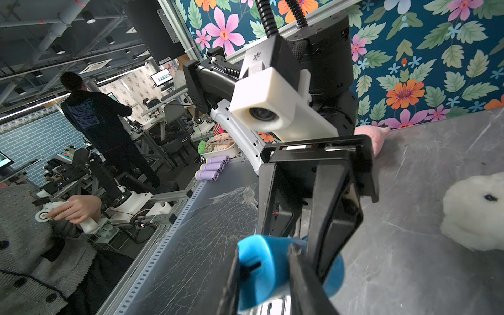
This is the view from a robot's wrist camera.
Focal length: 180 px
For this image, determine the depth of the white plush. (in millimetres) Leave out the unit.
277

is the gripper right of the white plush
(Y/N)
N

